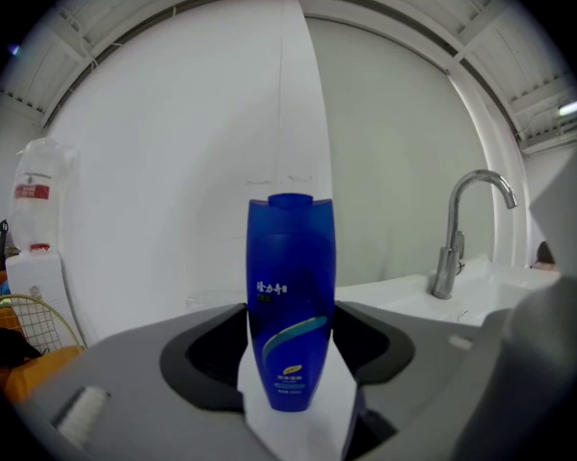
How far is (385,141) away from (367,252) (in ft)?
1.301

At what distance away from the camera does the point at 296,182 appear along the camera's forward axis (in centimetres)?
24.0

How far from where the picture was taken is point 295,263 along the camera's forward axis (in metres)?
0.072

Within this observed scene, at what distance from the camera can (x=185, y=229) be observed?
0.743 feet

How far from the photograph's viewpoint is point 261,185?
0.777 feet

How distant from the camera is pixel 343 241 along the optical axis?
393 millimetres

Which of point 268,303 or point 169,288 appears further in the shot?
point 169,288

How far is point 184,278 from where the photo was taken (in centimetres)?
22.3

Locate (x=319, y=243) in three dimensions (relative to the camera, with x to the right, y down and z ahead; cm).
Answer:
(1.6, 0.7, 7.6)

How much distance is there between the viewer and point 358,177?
0.401 meters

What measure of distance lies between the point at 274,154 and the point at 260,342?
0.860 ft

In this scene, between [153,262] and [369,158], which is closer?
[153,262]

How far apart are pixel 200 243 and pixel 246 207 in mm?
101

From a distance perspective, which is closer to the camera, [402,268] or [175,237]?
[175,237]

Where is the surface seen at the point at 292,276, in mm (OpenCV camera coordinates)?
(2, 24, 72)

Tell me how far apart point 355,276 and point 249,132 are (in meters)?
0.447

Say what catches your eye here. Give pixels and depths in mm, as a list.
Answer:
- tall blue plastic bottle [289, 298]: 71 mm

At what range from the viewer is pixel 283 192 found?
0.239 m
